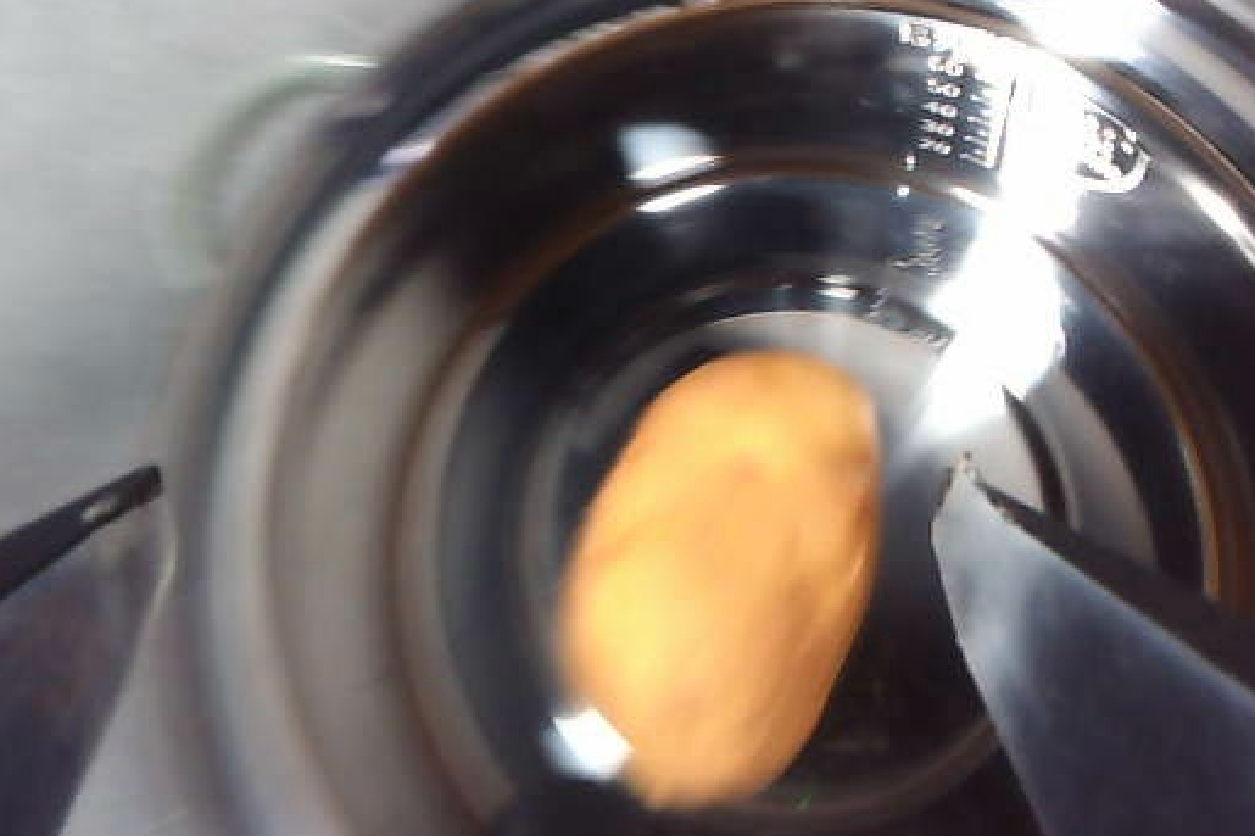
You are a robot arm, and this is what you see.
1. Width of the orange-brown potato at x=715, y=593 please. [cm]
5.9
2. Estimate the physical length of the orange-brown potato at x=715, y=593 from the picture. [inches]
3.7
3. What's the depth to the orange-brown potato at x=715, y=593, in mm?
212
